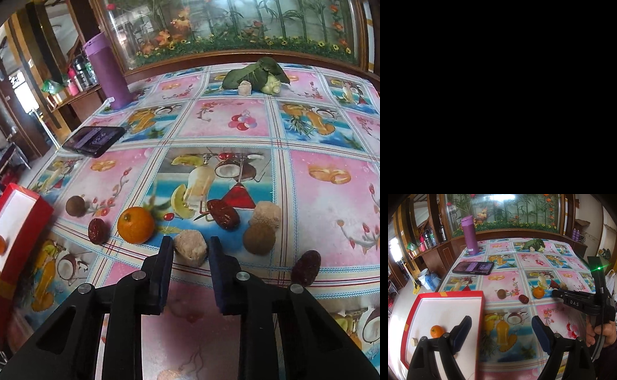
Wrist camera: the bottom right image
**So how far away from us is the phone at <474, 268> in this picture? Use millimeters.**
Approximately 327 mm

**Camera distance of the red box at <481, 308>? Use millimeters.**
Approximately 175 mm

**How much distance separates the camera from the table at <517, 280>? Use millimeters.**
Approximately 285 mm

